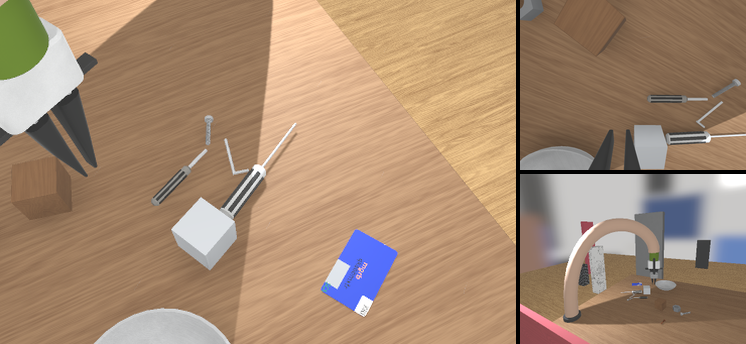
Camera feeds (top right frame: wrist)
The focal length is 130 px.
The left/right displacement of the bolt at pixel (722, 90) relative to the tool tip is 151 mm right.
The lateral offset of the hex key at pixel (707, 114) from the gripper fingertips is 140 mm right.
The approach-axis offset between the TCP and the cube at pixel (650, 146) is 65 mm.
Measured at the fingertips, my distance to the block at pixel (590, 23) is 107 mm.
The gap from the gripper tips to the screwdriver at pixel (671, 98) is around 126 mm.
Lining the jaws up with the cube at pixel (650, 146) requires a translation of 37 mm right and 83 mm down.
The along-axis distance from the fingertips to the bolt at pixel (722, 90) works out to 106 mm.
